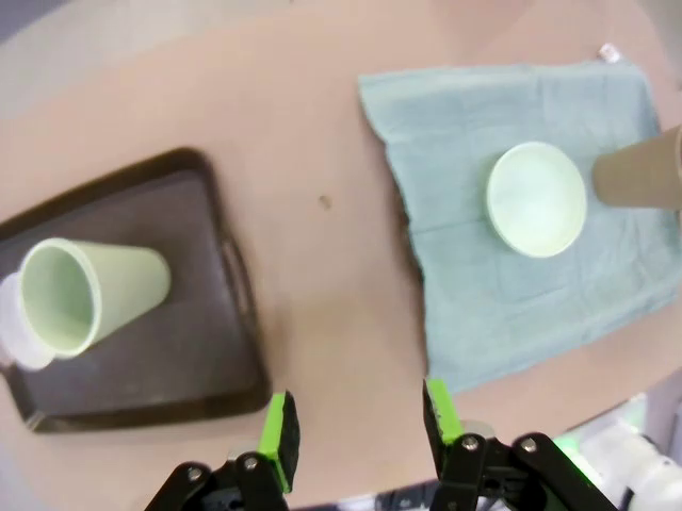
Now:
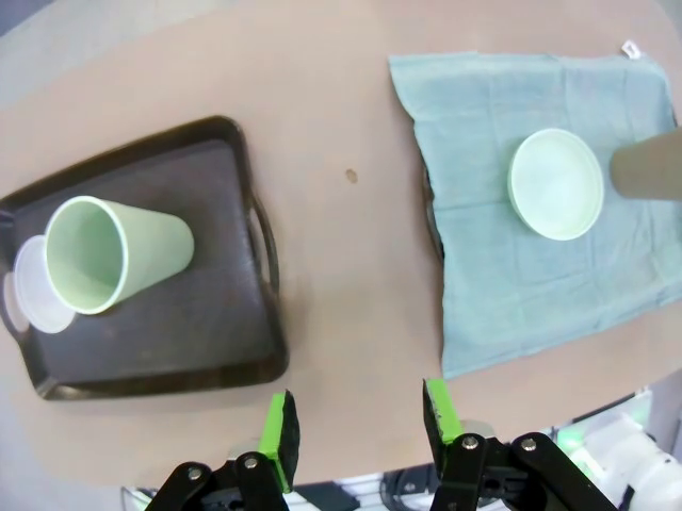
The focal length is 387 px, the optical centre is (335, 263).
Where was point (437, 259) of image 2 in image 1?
[417, 283]
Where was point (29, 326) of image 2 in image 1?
[14, 361]
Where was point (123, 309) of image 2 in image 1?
[103, 344]
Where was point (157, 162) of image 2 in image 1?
[130, 196]
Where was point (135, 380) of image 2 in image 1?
[121, 414]
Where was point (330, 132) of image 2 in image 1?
[302, 158]
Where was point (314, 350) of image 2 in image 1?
[297, 379]
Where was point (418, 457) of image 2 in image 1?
[410, 476]
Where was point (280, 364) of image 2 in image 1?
[263, 395]
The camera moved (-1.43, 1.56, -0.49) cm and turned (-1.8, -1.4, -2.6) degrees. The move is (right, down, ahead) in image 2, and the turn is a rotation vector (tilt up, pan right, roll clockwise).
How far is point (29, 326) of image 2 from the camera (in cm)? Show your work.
Same point in image 1: (14, 361)
Lens distortion: too large to triangulate
Depth ≈ 37.2 cm
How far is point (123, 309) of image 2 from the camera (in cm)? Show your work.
Same point in image 1: (103, 344)
Lens distortion: too large to triangulate
Depth ≈ 38.7 cm
